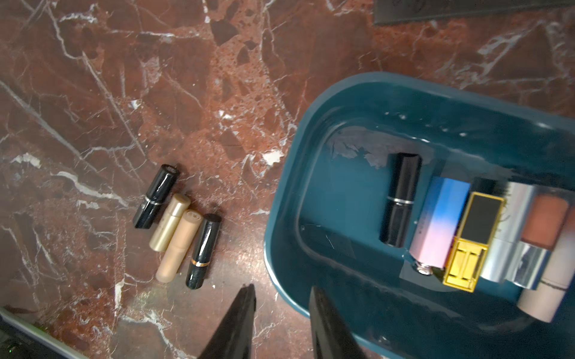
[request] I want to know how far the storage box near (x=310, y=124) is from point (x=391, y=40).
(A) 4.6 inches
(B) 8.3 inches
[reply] (A)
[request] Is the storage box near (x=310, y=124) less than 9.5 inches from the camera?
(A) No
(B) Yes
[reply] (B)
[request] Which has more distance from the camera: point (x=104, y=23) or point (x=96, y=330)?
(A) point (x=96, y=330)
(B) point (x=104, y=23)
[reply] (A)
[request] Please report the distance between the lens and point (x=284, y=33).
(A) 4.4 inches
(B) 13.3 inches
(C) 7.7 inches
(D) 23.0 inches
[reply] (C)
